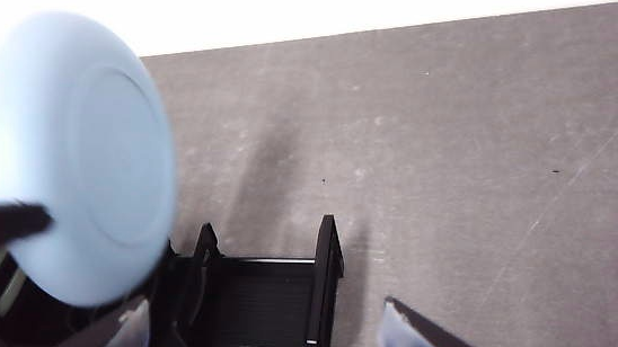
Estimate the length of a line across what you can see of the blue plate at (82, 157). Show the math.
True size ≈ 16.5 cm
Edge pixels: (39, 13), (111, 302)
Apparent size = √((111 - 39)² + (302 - 13)²) = 298 px
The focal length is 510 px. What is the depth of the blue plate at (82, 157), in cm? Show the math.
Depth = focal length × true size / apparent size = 510 × 16.5 / 298 = 28.2 cm
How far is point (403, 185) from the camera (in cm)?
52.5
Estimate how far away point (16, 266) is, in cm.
49.2
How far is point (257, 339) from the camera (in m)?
0.444
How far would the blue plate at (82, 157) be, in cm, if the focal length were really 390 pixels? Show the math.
Depth = focal length × true size / apparent size = 390 × 16.5 / 298 = 21.6 cm
